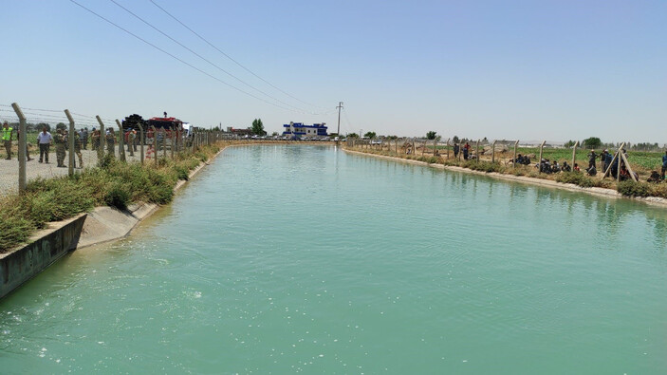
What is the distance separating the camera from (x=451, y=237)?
12.7 meters

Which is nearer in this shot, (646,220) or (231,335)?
(231,335)

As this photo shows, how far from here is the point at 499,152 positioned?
183 feet

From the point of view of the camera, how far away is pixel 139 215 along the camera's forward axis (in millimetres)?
13461

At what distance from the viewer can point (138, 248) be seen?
10.4 meters

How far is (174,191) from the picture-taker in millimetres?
19281

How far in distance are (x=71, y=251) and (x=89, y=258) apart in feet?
2.15

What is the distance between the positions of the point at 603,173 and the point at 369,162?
2189 centimetres

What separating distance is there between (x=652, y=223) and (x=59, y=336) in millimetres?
17337

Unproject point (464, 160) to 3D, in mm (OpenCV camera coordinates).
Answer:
(10259, -2081, 39625)

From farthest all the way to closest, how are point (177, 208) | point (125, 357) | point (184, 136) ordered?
point (184, 136), point (177, 208), point (125, 357)

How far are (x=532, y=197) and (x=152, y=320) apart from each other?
754 inches

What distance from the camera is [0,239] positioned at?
23.7ft

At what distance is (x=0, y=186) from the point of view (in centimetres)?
1140

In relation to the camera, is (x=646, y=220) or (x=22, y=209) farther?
(x=646, y=220)

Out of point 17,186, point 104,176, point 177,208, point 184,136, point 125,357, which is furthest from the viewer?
point 184,136

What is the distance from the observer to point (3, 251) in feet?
23.7

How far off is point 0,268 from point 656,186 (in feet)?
81.0

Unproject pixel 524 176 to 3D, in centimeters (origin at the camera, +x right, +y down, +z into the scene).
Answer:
(1160, -69, 3075)

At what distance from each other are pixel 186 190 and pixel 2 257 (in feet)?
43.9

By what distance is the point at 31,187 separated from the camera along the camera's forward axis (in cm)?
1001

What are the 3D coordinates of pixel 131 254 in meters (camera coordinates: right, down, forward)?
(-3.91, 1.30, 9.80)

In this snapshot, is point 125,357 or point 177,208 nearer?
point 125,357
